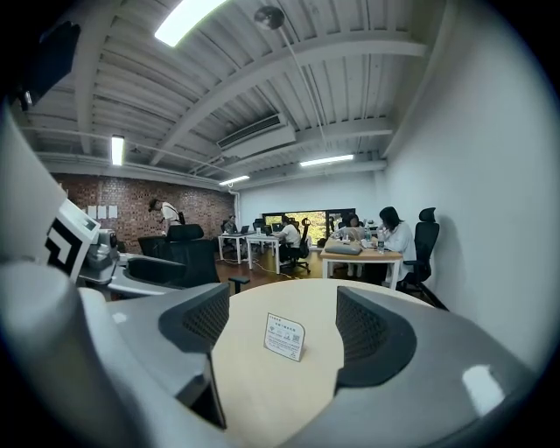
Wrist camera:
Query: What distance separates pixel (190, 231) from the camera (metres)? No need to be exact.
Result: 1.12m.
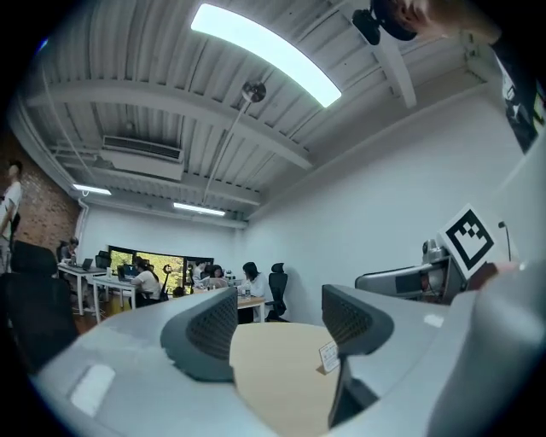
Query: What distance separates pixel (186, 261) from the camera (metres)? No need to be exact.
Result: 3.42m.
